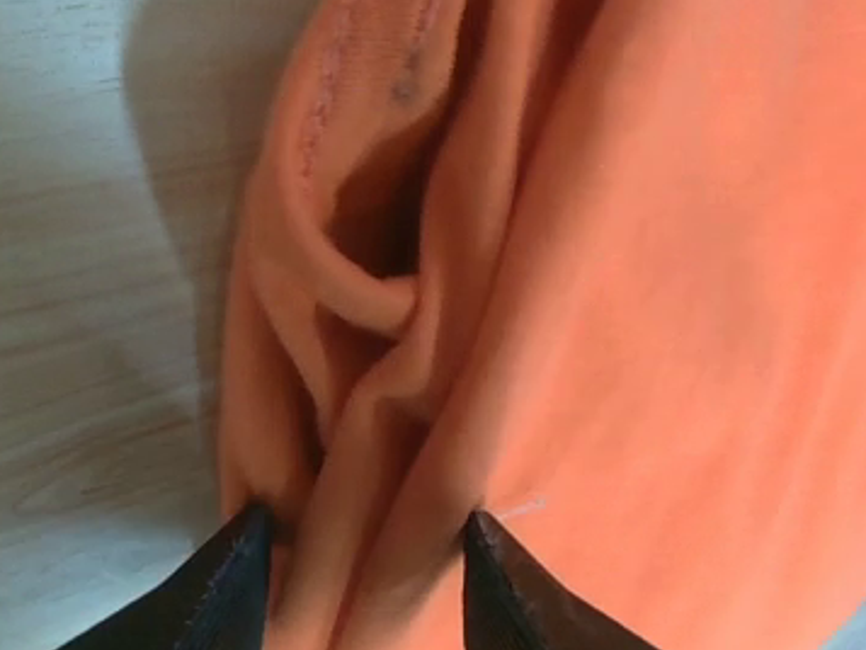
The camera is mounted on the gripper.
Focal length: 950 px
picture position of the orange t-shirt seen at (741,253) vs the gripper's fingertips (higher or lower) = Higher
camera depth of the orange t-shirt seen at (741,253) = 16.5cm
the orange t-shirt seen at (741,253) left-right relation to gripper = Right
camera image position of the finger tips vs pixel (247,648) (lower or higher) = Higher
